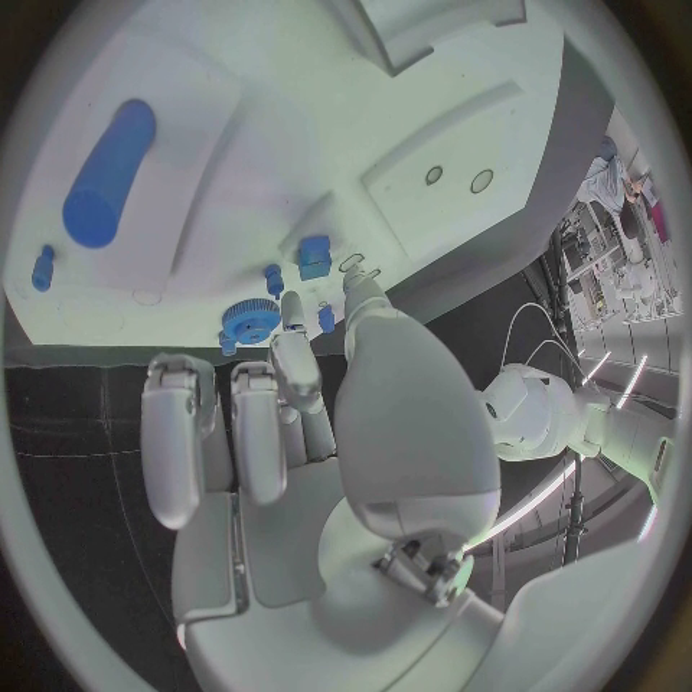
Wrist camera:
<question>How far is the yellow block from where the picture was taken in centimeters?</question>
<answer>Not in the image.</answer>
